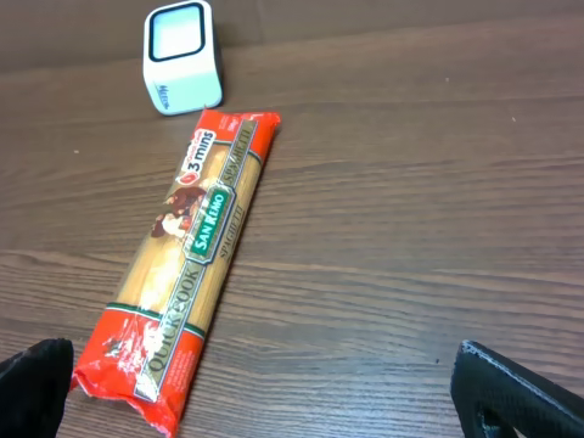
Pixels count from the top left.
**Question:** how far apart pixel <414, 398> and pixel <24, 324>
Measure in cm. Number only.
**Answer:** 32.2

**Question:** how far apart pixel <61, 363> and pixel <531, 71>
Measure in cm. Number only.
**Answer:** 50.8

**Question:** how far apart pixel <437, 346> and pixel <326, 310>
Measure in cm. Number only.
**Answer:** 7.8

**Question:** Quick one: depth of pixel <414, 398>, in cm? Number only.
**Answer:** 25.6

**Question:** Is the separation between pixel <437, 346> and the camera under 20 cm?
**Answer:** No.

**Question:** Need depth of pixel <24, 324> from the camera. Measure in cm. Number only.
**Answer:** 32.9

